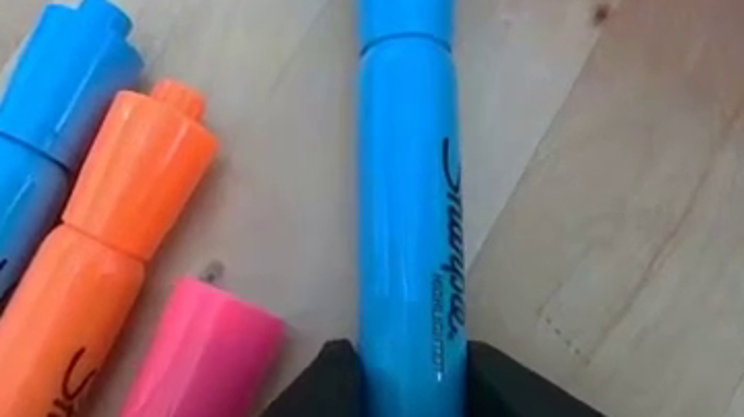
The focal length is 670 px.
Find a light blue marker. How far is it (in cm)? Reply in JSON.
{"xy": [410, 182], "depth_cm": 9.2}
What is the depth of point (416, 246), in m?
0.090
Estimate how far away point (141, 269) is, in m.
0.105
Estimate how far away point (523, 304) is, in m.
0.105
